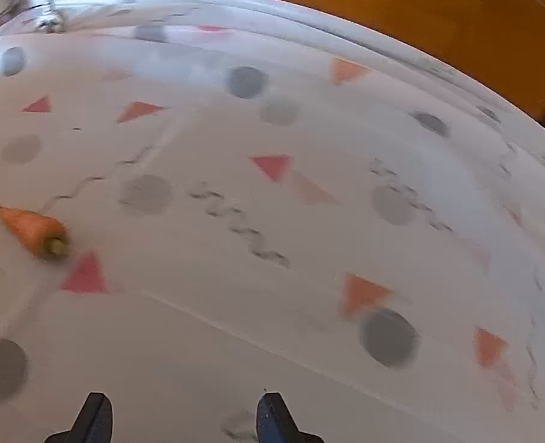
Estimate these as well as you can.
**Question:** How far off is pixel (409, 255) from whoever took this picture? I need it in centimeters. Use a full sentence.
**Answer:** Pixel (409, 255) sits 20.2 cm from the camera.

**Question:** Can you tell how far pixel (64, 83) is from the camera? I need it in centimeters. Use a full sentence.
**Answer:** The distance from the camera to pixel (64, 83) is 25.9 cm.

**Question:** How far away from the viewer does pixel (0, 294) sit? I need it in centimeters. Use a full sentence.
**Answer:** From the viewpoint of this photo, pixel (0, 294) is 14.6 cm away.

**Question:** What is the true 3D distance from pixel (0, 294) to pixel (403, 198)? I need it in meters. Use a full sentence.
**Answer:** The actual distance between pixel (0, 294) and pixel (403, 198) is close to 0.238 m.

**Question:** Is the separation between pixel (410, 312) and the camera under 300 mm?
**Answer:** Yes.

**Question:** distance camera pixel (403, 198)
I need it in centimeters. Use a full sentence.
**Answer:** Pixel (403, 198) has a depth from the camera of 22.9 cm.

